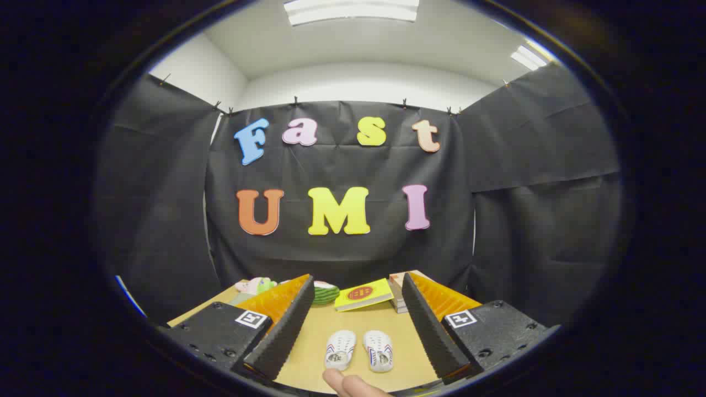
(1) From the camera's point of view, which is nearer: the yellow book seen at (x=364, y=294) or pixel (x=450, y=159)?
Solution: the yellow book seen at (x=364, y=294)
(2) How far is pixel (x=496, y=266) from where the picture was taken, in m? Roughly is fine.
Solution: 0.76 metres
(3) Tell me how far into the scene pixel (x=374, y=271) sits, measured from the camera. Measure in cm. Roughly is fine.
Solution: 99 centimetres
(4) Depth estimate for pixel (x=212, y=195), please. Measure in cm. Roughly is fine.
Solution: 92 centimetres
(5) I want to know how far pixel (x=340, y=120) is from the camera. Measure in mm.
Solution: 1090 millimetres
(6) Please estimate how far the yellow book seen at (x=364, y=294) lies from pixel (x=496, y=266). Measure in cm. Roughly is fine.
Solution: 82 centimetres
